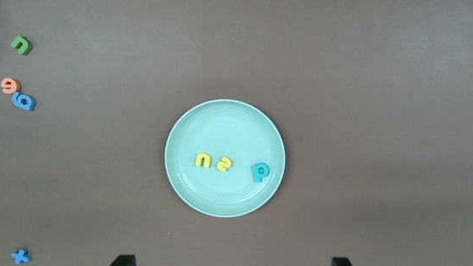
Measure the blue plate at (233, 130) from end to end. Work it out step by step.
Real span ≈ 19.9 cm
Endpoints: (172, 184), (278, 131)
Span in pixels = √((278 − 172)² + (184 − 131)²) = 119 px
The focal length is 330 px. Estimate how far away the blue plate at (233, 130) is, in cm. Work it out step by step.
Distance = focal length × real span / span in pixels = 330 × 19.9 / 119 = 55.2 cm
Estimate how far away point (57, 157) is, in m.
0.57
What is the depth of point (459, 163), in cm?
57.2
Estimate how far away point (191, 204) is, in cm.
56.3
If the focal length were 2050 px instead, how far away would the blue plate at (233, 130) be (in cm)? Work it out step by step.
Distance = focal length × real span / span in pixels = 2050 × 19.9 / 119 = 342.8 cm
